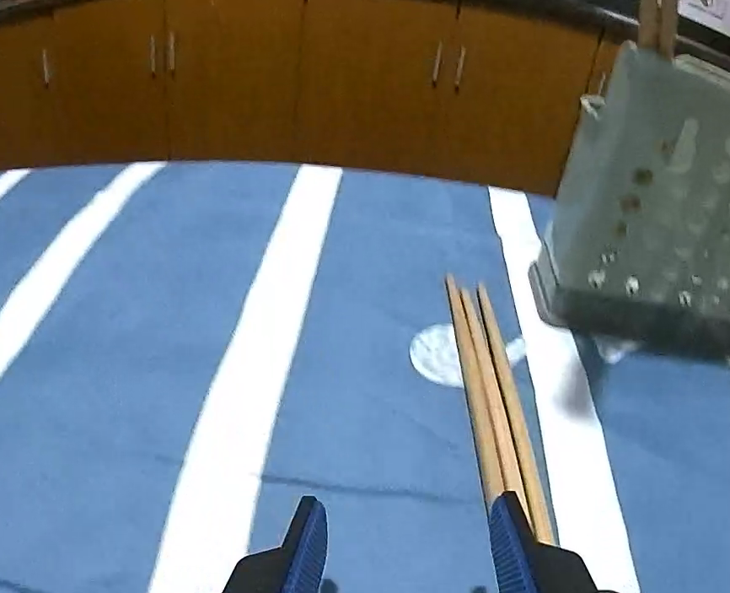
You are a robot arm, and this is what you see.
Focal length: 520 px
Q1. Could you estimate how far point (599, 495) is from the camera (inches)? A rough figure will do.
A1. 7 in.

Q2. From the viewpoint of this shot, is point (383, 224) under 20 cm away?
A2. No.

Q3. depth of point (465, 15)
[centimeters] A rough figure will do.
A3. 116 cm.

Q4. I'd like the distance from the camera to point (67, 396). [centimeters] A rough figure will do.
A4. 19 cm.

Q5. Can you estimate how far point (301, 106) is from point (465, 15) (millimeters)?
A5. 490 mm.

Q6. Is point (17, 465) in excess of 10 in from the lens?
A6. No.

